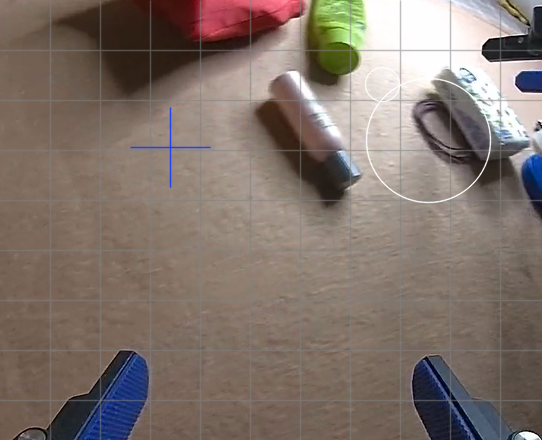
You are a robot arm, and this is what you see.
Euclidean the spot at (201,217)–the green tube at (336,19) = 18.5 cm
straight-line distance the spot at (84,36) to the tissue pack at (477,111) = 27.0 cm
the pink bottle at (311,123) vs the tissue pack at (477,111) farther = The tissue pack
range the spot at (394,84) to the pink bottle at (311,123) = 10.8 cm
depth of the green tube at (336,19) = 26.7 cm
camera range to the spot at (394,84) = 27.7 cm
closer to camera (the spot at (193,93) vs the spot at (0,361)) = The spot at (0,361)
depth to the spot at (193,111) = 21.4 cm
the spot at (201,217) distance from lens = 18.7 cm
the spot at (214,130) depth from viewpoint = 21.2 cm
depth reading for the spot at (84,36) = 21.9 cm
